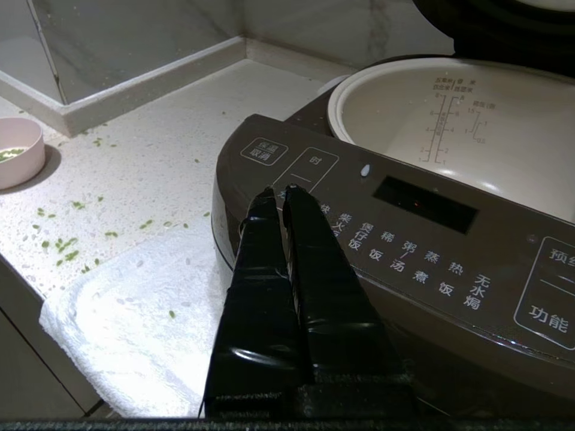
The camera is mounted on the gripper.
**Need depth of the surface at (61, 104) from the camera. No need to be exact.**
22 in

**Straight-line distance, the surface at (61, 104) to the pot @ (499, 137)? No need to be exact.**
23 in

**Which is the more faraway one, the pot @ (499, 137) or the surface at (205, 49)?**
the surface at (205, 49)

